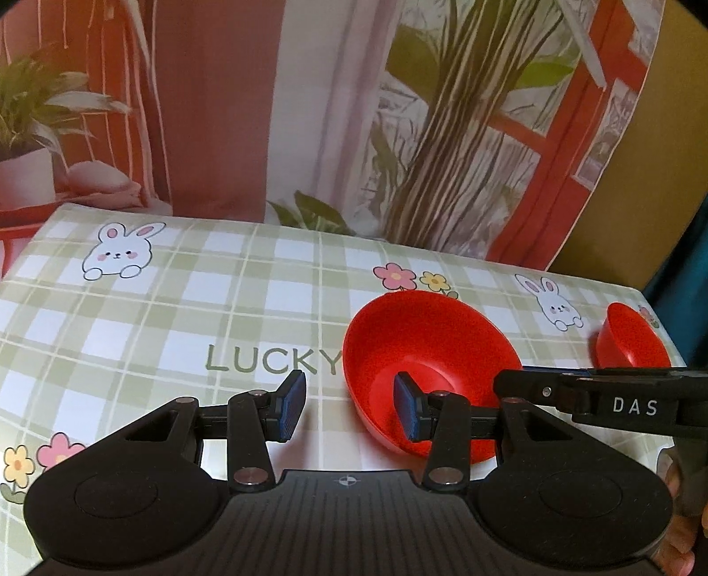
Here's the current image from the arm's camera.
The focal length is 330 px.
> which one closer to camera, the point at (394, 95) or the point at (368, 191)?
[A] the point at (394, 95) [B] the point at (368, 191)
A
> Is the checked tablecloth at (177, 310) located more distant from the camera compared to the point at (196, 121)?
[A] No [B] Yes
A
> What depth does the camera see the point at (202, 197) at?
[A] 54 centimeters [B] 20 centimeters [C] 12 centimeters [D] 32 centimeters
D
